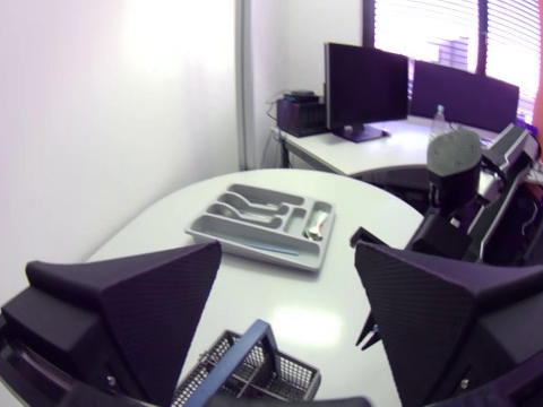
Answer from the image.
the surface at 454,106-the surface at 371,251 closer to camera ... The surface at 371,251
the surface at 470,136-the surface at 482,71 closer to camera ... The surface at 470,136
the surface at 339,373-the surface at 277,213 closer to camera ... The surface at 339,373
the surface at 167,139 distance to camera ... 91 cm
est. distance the surface at 339,373 to the surface at 470,136 ... 41 cm
the surface at 454,106 distance from the surface at 371,251 ... 182 cm
